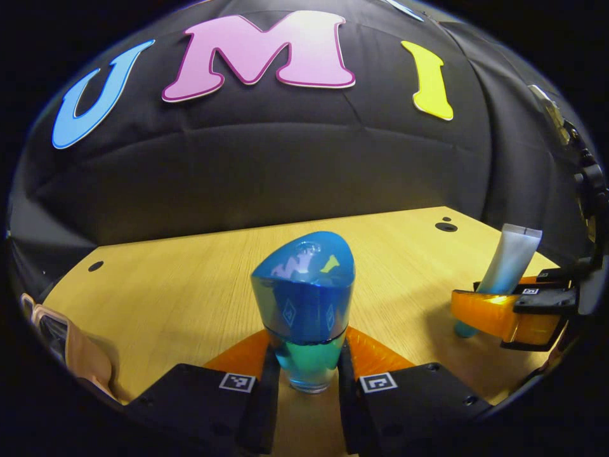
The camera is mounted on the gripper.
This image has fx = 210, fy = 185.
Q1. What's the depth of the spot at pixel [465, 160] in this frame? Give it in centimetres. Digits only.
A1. 44.4

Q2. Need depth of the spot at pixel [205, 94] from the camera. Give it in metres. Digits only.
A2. 0.258

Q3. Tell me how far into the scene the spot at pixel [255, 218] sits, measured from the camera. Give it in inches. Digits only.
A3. 17.0

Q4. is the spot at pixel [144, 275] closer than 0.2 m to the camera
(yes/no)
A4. no

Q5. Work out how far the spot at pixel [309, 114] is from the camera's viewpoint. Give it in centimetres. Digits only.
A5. 32.6

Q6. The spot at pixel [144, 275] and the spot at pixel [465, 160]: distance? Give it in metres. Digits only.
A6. 0.864

